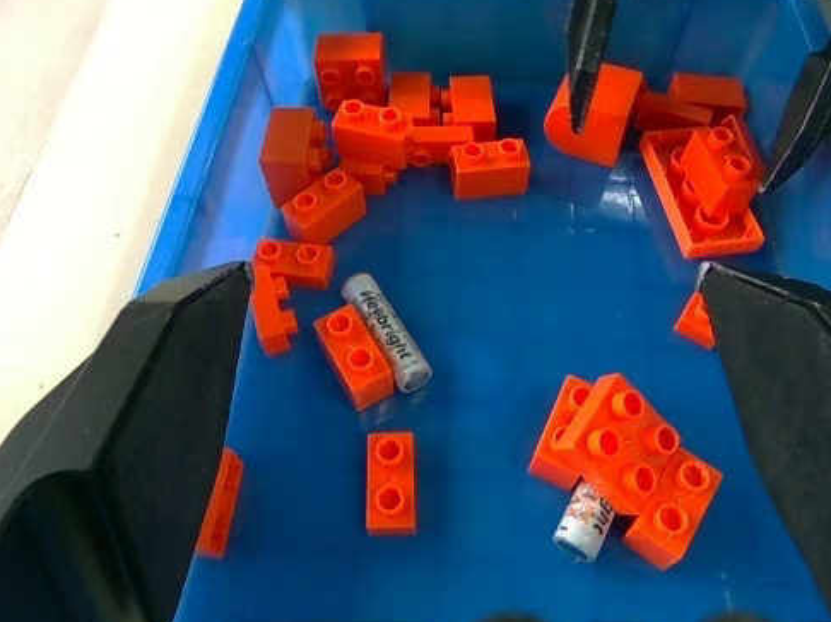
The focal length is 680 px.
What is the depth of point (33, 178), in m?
0.295
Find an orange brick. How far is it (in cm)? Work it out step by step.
Position in the image: (392, 458)
Edges: (391, 433), (391, 533)
Span in pixels = 533 - 433 = 100 px
Real span ~ 3.0 cm
Distance from the camera = focal length * real span / span in pixels = 680 * 3.0 / 100 = 20.4 cm
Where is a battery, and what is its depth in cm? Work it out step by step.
Position in the image: (361, 291)
Edges: (353, 275), (419, 387)
Span in pixels = sqrt((419 - 353)**2 + (387 - 275)**2) = 130 px
Real span ~ 4.8 cm
Distance from the camera = focal length * real span / span in pixels = 680 * 4.8 / 130 = 25.1 cm
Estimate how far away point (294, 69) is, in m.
0.301
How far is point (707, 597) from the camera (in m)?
0.199
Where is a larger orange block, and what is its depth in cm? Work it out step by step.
Position in the image: (619, 86)
Edges: (575, 156), (607, 65)
Span in pixels = sqrt((607 - 575)**2 + (156 - 65)**2) = 96 px
Real span ~ 4.0 cm
Distance from the camera = focal length * real span / span in pixels = 680 * 4.0 / 96 = 28.3 cm
